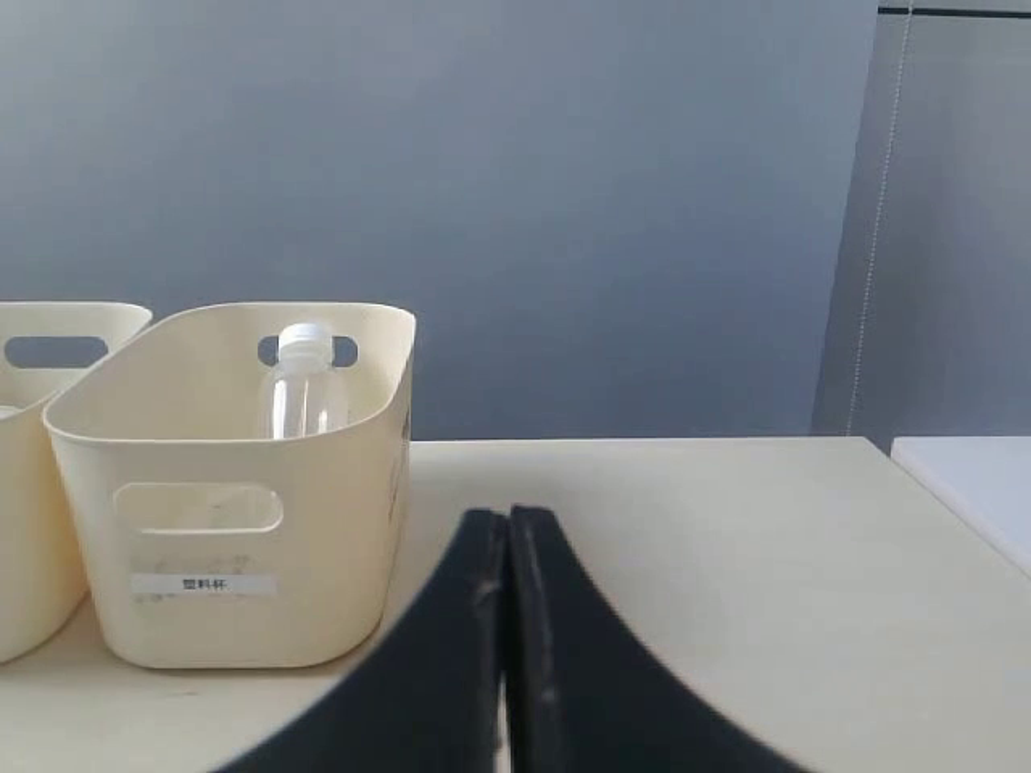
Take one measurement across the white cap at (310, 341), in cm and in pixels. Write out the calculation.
True size: about 4.0 cm
Edge pixels: (278, 339), (333, 344)
Apparent size = sqrt((333 - 278)^2 + (344 - 339)^2) = 55 px
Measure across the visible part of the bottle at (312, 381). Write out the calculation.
True size: about 5.9 cm
Edge pixels: (264, 381), (342, 381)
Apparent size = 342 - 264 = 78 px
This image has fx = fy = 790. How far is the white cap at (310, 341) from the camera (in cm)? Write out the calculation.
Depth = focal length * true size / apparent size = 790 * 4.0 / 55 = 57.5 cm
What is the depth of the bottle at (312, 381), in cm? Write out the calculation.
Depth = focal length * true size / apparent size = 790 * 5.9 / 78 = 59.8 cm
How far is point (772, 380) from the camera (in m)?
1.027
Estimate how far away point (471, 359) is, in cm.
98.7
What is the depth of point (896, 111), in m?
0.934
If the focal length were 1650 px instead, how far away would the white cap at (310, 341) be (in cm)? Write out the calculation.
Depth = focal length * true size / apparent size = 1650 * 4.0 / 55 = 120.0 cm
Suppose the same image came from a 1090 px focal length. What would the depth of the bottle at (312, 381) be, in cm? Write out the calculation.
Depth = focal length * true size / apparent size = 1090 * 5.9 / 78 = 82.4 cm
